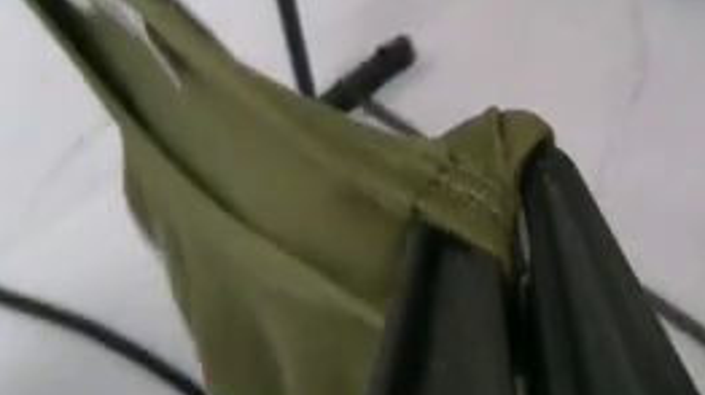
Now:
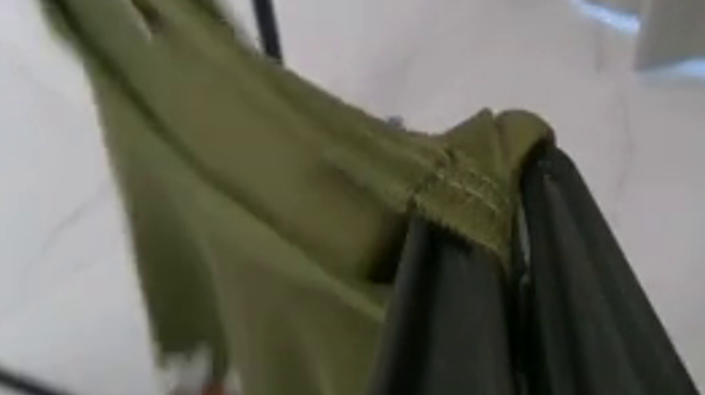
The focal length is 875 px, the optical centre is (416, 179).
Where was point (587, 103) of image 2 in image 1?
[600, 17]
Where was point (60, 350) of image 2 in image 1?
[72, 273]
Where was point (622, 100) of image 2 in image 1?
[636, 14]
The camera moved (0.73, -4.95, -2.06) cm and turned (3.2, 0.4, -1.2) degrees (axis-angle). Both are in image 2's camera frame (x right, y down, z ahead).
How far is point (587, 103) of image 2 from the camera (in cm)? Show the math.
Same point in image 1: (600, 17)
Lens distortion: small
With the camera's turn undone = (600, 17) rotated by (-3.2, -0.4, 1.2) degrees = (595, 71)
Shift in y = 71 - 103 = -32 px
Pixels from centre = 71 - 179 = -108 px
Depth = (focal length · move down - pixels from centre · move ahead) / shift = (875 · (-4.95) - (-108) · (-2.06)) / (-32) = (-4331.25 - 222.48) / (-32) = -4553.73 / (-32) = 142.3 cm
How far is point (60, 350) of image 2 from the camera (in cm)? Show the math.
Same point in image 1: (72, 273)
Lens distortion: small
With the camera's turn undone = (72, 273) rotated by (-3.2, -0.4, 1.2) degrees = (60, 316)
Shift in y = 316 - 350 = -34 px
Pixels from centre = 316 - 179 = 137 px
Depth = (focal length · move down - pixels from centre · move ahead) / shift = (875 · (-4.95) - 137 · (-2.06)) / (-34) = (-4331.25 - (-282.22)) / (-34) = -4049.03 / (-34) = 119.1 cm
